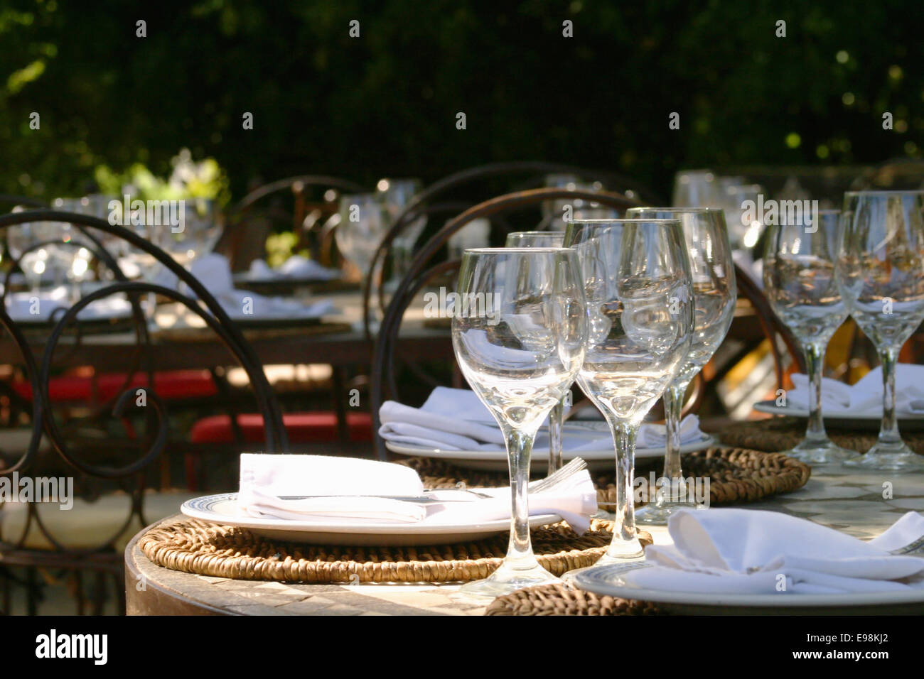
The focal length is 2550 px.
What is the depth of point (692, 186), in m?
4.848
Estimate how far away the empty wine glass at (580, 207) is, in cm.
417.1
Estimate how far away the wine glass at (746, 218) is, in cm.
449.8
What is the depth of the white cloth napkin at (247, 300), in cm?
337.3
